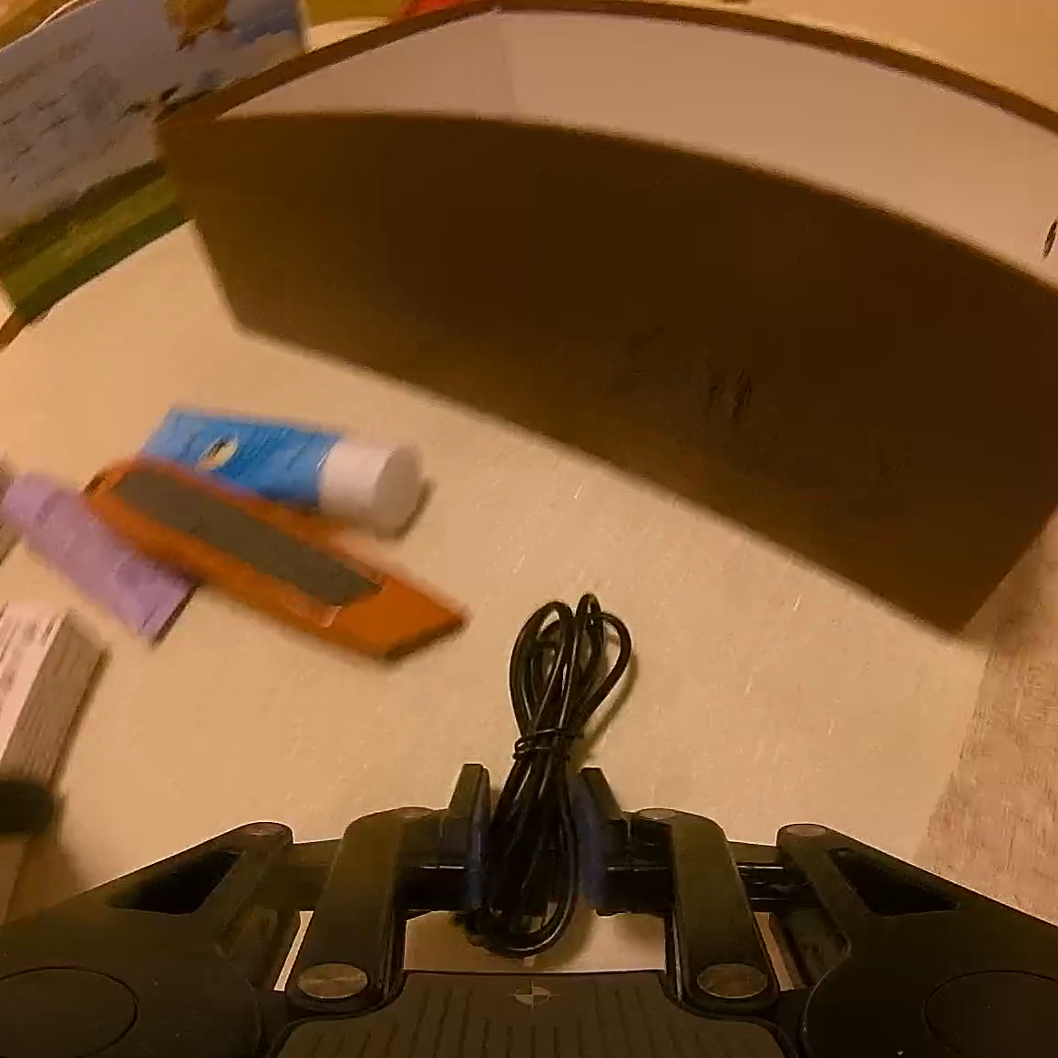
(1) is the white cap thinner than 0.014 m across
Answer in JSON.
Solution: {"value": false}
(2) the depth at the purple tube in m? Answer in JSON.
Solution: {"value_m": 0.213}
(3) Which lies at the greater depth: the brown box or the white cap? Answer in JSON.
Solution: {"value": "white cap"}
